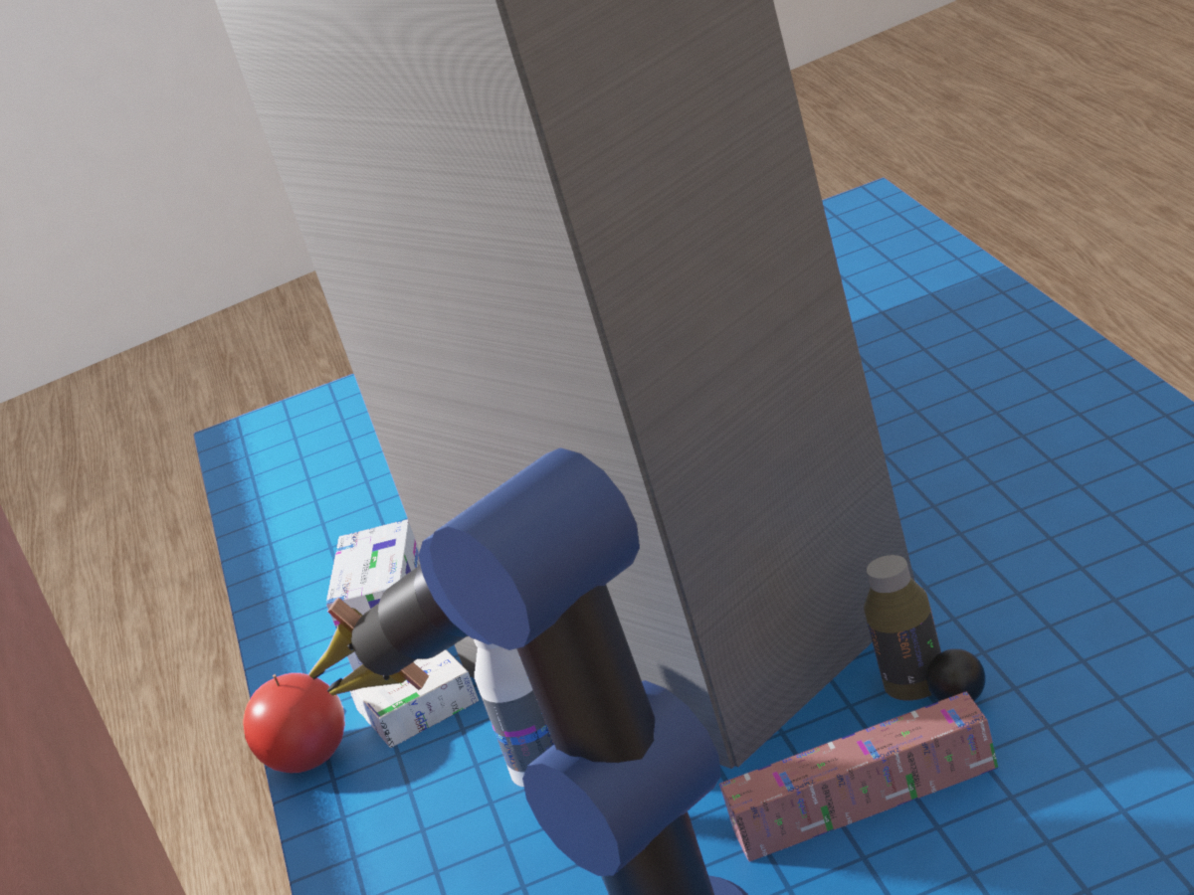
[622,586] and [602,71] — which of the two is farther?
[622,586]

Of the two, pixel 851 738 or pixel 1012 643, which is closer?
pixel 851 738

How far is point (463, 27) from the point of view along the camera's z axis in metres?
1.30

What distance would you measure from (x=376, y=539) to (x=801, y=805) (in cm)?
54.9

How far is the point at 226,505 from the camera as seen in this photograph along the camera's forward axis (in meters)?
2.16

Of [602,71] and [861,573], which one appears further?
[861,573]

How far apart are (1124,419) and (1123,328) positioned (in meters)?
1.92

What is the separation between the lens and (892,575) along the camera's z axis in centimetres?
150.8

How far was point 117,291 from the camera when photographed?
4.88 m

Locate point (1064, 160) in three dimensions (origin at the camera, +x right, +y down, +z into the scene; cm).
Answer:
(98.7, -60.6, 438.1)

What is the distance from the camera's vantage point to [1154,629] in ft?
5.05

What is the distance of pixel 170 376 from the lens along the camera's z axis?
4710 millimetres

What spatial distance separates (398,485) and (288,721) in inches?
8.12

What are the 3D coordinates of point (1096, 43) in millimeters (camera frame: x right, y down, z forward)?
(1189, -962, 4932)

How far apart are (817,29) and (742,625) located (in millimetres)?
4065

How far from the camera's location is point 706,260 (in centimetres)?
142.7

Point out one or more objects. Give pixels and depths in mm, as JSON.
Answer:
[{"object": "box", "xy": [414, 707], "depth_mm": 1681}, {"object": "bottle", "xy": [899, 627], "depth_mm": 1517}]

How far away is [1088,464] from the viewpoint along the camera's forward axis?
1.77 m
